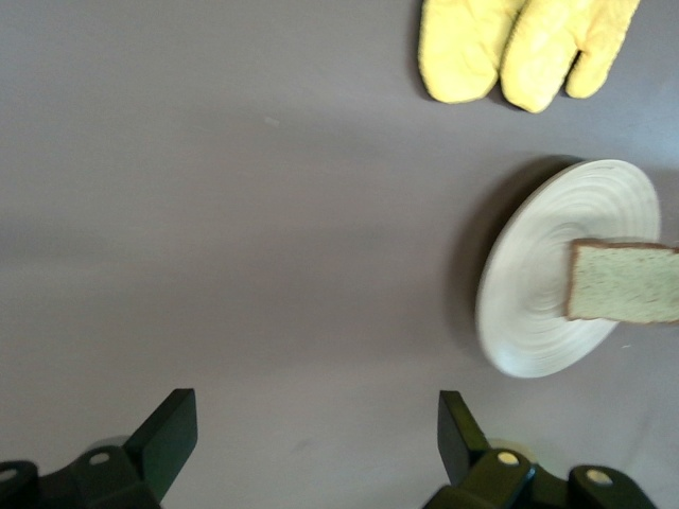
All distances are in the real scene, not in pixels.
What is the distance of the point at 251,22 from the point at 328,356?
328 mm

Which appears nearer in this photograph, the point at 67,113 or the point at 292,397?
the point at 67,113

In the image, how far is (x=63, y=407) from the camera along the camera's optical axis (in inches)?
14.09

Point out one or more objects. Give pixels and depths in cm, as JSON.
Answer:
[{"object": "toast", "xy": [624, 281], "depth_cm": 49.9}, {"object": "plate", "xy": [530, 308], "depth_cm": 54.7}, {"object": "mitts", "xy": [525, 48], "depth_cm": 37.8}]

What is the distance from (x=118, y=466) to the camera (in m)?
0.10

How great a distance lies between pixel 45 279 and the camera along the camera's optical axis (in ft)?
1.04

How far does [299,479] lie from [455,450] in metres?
0.45

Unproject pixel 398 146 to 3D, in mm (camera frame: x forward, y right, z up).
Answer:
(396, 54, 108)

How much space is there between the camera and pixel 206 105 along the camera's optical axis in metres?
0.32

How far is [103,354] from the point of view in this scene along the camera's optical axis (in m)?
0.35

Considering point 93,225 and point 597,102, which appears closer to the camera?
point 93,225

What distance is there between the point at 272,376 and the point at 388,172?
0.801 ft

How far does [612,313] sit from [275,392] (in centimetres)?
42.8

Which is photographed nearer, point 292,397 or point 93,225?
point 93,225

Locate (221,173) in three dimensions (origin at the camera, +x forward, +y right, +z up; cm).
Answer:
(34.0, -10.1, 7.1)

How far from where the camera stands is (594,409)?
0.76 meters

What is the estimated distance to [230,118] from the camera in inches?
12.90

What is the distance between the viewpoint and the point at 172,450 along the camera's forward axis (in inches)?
5.12
